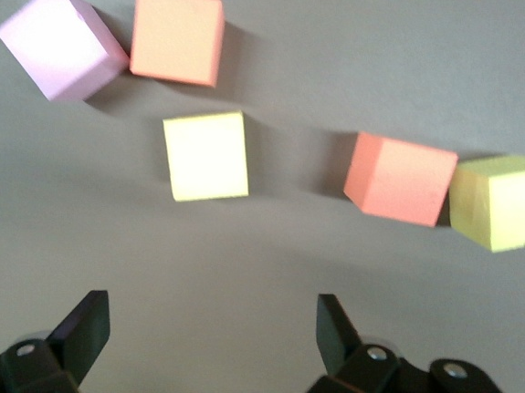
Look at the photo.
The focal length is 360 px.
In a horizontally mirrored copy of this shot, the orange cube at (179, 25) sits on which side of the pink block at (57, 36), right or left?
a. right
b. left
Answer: b. left
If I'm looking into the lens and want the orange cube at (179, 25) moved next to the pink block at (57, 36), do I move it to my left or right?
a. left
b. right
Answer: b. right
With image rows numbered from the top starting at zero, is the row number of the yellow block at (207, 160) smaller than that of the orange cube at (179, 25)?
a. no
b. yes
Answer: a. no
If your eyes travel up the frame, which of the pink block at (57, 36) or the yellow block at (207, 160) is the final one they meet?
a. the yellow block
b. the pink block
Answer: b. the pink block
